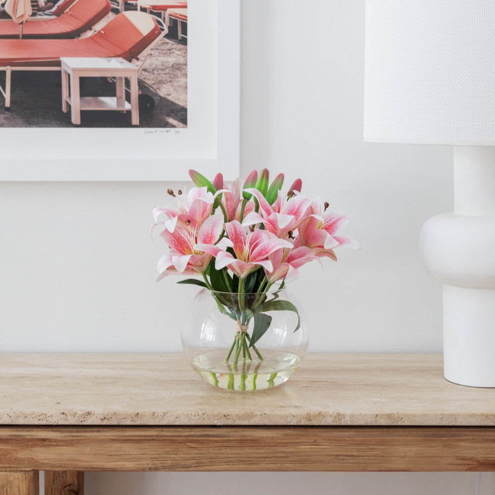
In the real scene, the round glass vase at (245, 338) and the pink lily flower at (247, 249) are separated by 13 centimeters, point to point.
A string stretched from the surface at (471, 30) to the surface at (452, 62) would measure 5 centimeters.
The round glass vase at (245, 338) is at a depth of 137 centimeters.
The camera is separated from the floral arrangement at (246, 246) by 133 centimeters.
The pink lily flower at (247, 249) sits 133 centimeters from the camera.
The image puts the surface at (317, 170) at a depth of 162 centimeters.
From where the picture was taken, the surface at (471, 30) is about 128 centimeters away.
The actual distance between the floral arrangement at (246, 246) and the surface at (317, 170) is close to 34 centimeters.
